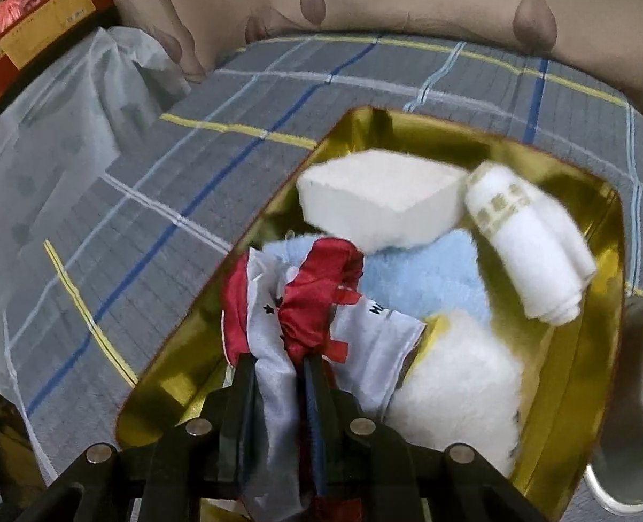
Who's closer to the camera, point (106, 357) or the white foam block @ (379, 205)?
white foam block @ (379, 205)

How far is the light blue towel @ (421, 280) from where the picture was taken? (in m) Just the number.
0.139

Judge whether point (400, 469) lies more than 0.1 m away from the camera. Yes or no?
no

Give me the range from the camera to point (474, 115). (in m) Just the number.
0.237

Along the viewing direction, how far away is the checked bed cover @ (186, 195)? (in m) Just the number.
0.258

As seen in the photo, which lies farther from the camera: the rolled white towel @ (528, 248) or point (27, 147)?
point (27, 147)

